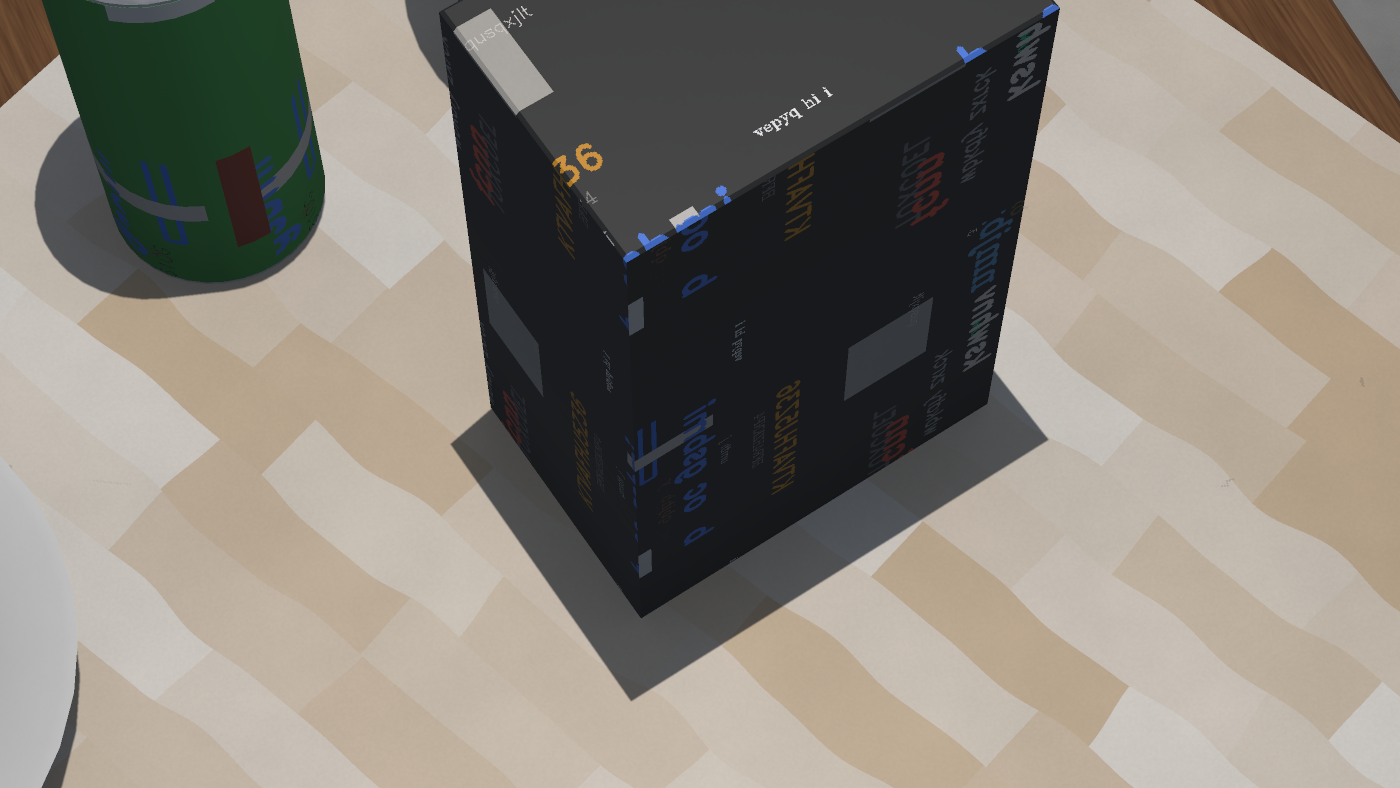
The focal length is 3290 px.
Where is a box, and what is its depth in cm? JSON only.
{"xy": [737, 248], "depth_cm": 63.6}
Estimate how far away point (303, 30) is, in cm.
84.2
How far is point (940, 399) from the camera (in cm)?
77.3
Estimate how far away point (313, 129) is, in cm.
79.2
